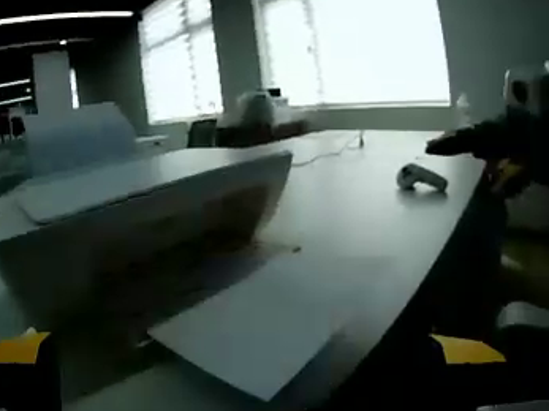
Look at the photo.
> camera distance: point (519, 206) less than point (84, 87)? Answer yes or no.
Yes
> camera distance: point (445, 108) less than point (394, 149)? Answer yes or no.
No
> camera distance: point (212, 98) less than point (347, 62)? Answer yes or no.
No
